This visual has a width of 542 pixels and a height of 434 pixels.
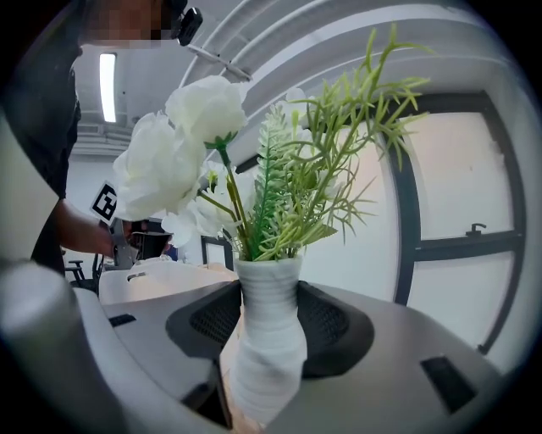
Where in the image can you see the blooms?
(195, 144)

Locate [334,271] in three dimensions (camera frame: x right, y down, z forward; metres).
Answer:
(0.424, 0.348, 0.761)

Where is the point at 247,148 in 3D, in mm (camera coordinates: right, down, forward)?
(-193, -612, 1025)

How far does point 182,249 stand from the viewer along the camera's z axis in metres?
2.117

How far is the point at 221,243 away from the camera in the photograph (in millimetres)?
1651

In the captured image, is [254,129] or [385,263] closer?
[385,263]

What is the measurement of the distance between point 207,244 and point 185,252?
43.9 cm

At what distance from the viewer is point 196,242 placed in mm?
2012

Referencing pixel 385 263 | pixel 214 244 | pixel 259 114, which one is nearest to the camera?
pixel 385 263

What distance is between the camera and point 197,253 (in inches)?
78.82

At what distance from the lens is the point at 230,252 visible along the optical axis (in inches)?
58.69

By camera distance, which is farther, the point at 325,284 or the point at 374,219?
the point at 325,284

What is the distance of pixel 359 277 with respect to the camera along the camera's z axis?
25.69 inches

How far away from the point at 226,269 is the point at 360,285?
0.964m

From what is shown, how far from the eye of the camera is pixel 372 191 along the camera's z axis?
2.013ft

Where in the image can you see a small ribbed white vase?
[269, 339]

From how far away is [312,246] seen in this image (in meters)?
0.862

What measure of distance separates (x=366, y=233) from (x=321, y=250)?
30.8 cm

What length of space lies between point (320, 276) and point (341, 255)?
0.220 metres
